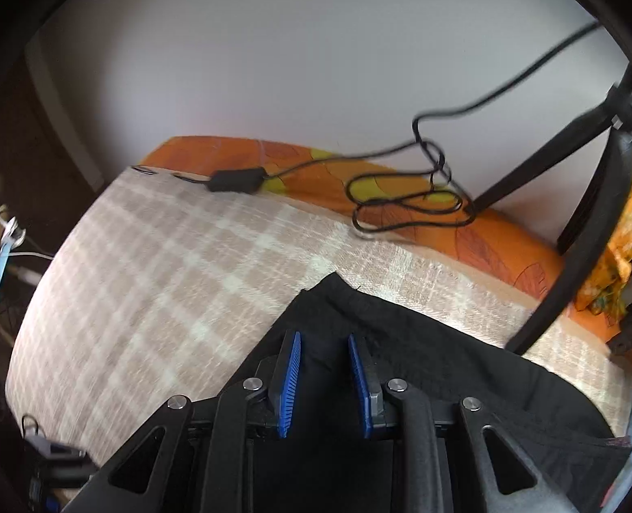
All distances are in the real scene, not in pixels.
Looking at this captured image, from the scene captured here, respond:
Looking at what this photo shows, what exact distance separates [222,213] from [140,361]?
0.464ft

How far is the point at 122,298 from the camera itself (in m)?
0.162

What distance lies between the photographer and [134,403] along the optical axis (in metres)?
0.114

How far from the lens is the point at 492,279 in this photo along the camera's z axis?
0.493ft

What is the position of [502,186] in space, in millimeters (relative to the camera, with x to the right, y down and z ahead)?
(154, -61, 156)

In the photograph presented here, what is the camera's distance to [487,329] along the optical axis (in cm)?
12.9

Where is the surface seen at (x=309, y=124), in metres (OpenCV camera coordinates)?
(-0.007, -0.141, 0.237)

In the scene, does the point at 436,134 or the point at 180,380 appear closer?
the point at 180,380

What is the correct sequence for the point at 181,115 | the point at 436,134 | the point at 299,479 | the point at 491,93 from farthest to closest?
the point at 181,115, the point at 436,134, the point at 491,93, the point at 299,479

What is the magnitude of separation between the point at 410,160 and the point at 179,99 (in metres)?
0.344

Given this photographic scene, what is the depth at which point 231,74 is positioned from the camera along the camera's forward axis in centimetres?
21.5

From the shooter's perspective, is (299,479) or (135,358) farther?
(135,358)

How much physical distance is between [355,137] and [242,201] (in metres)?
0.126

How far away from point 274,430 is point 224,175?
0.772 feet

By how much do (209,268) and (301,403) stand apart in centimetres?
11.6

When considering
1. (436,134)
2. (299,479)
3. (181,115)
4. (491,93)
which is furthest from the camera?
(181,115)

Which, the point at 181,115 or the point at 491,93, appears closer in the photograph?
the point at 491,93

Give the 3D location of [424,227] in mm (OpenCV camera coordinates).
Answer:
(87, -24, 184)

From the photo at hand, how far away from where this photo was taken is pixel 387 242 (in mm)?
174

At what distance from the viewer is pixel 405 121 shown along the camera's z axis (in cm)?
18.1

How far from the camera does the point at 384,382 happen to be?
76mm

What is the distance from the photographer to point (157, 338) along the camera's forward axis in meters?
0.142

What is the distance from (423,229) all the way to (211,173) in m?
0.229
